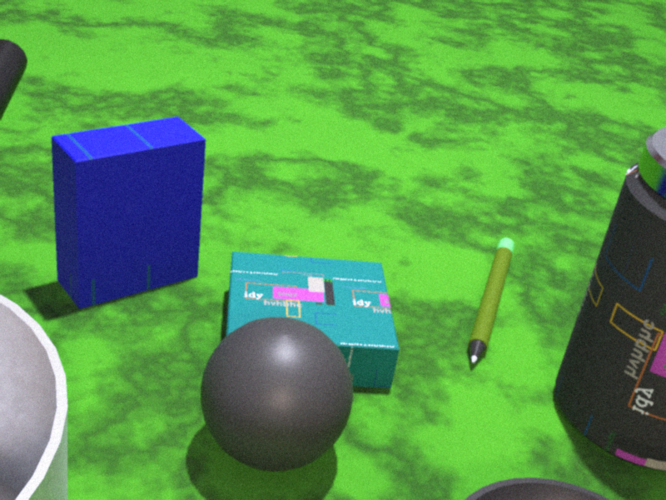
distance from camera to the ball near x=276, y=393?
Answer:
34.7 cm
the depth at the pen near x=490, y=299?
Answer:
50.8 cm
What's the z-distance of the point at x=191, y=472 from the camera?
Answer:
37.9 cm
what is distance of the point at x=137, y=112 to the camera
Answer:
69.1 cm
Could you estimate how far the box near x=126, y=208 is from the camera?
Answer:
45.2 cm
